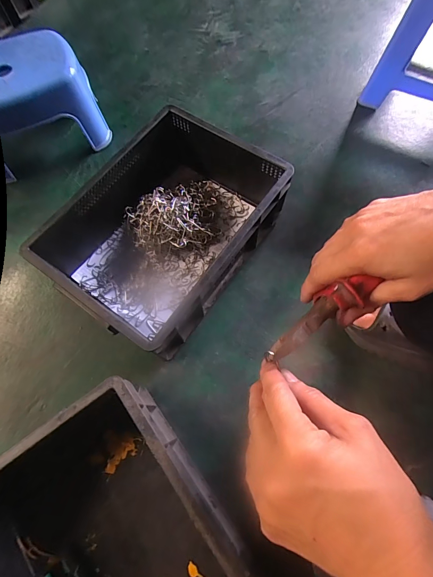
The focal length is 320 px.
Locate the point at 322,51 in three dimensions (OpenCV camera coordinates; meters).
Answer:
(0.241, -0.541, 0.729)

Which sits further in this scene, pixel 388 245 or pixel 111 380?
pixel 111 380

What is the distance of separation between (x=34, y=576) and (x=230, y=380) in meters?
0.333

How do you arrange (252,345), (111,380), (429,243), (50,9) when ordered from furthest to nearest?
(50,9) → (252,345) → (111,380) → (429,243)

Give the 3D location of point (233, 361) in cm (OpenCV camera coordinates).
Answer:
(2.6, 11.1, 48.3)

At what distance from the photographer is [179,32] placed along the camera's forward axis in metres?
0.775

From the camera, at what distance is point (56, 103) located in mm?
543

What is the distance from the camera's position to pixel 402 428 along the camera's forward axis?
1.448ft

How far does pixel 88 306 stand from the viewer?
413 mm

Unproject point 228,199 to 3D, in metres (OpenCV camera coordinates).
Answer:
(0.022, -0.163, 0.583)

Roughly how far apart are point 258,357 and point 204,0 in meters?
0.886

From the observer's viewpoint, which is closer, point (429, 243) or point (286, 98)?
point (429, 243)

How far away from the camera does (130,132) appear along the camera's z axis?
648mm

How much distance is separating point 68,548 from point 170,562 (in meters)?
0.130

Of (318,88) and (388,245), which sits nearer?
(388,245)

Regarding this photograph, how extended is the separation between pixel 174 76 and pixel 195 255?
0.445m

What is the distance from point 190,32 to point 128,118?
30.0 cm

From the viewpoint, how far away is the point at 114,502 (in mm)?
419

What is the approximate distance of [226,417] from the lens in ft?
1.512

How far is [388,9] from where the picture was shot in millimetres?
773

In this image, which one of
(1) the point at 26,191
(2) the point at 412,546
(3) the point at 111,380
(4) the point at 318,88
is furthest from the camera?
(4) the point at 318,88

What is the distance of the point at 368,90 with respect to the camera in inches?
24.80

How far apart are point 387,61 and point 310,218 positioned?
1.050 ft
